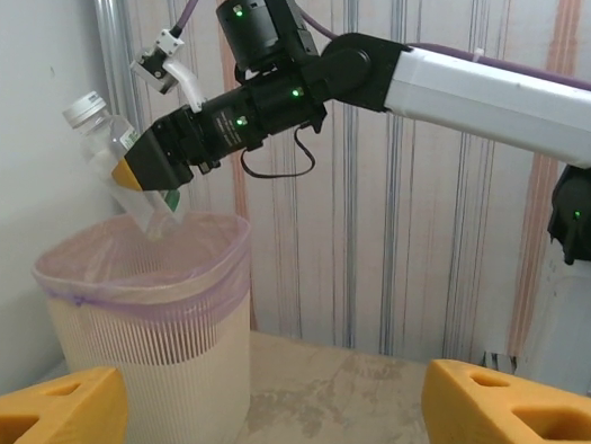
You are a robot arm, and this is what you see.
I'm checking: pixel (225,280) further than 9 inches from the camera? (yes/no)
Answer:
yes
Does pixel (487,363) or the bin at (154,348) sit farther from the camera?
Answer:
It would be pixel (487,363).
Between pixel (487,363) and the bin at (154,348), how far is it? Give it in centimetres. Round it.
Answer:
Just about 59 centimetres.
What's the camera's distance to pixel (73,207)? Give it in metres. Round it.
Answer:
Approximately 0.88 metres.
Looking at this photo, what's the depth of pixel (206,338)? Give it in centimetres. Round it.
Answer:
Pixel (206,338) sits about 51 centimetres away.
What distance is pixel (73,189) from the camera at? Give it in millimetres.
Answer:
About 878 millimetres from the camera.
